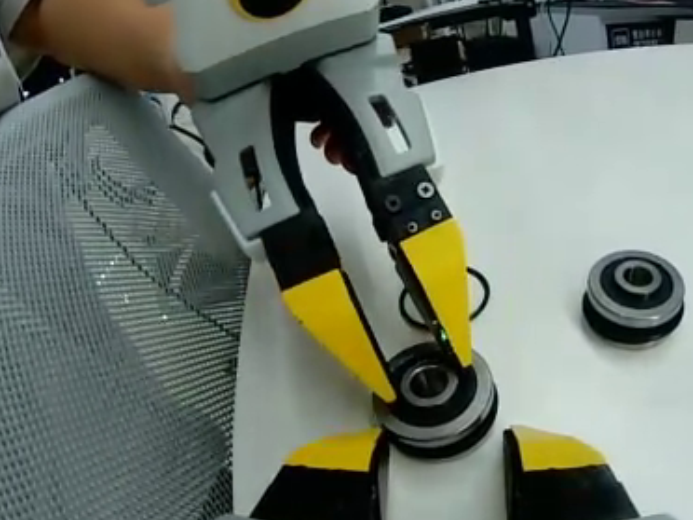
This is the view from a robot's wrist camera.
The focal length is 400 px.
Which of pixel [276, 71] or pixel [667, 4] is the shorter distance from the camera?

Pixel [276, 71].

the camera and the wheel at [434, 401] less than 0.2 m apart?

Yes.

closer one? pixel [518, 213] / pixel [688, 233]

Pixel [688, 233].

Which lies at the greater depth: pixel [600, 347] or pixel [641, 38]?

Pixel [641, 38].

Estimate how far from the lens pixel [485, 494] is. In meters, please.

0.103 m.

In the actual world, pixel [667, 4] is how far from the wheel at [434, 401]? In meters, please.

2.318 m.

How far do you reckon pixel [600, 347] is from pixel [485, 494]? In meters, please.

0.073 m.

